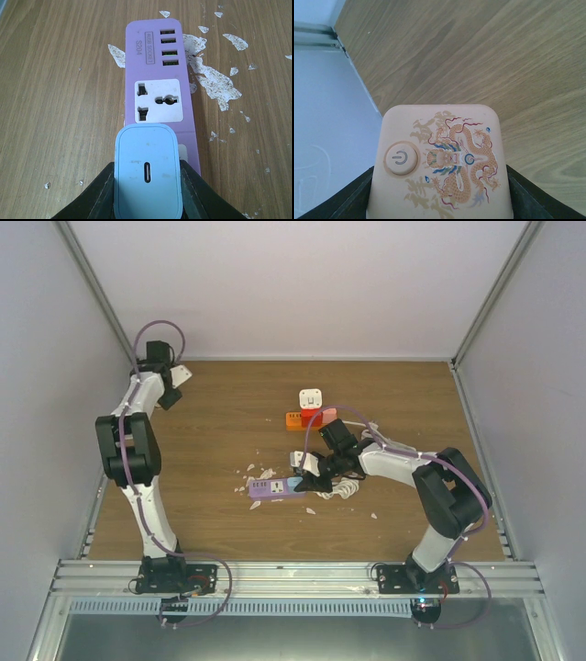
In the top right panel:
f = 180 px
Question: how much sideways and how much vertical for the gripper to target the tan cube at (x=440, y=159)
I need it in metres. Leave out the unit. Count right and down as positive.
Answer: [0.000, -0.023]

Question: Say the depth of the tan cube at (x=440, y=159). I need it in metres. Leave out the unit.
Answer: 0.072

